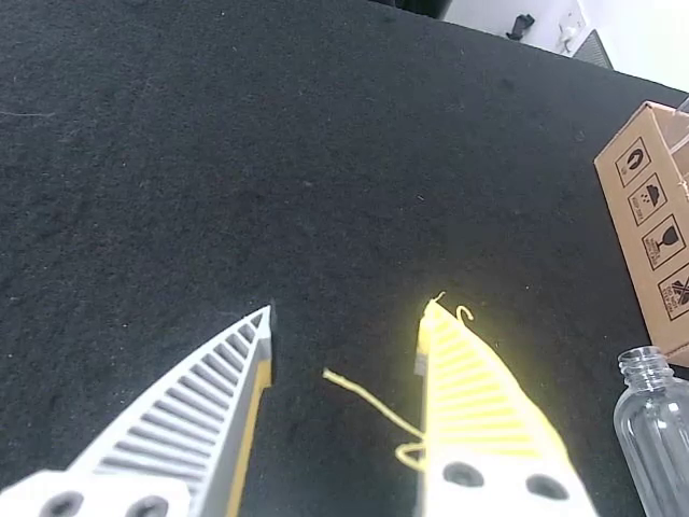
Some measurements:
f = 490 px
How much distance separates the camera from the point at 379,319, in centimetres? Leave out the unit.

22.5

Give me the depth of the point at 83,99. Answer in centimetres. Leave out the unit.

26.1

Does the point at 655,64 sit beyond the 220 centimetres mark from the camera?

No.

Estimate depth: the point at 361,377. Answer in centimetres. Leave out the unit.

20.7

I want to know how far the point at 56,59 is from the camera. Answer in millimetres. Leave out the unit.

274

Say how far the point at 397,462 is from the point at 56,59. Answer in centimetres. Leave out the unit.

27.3

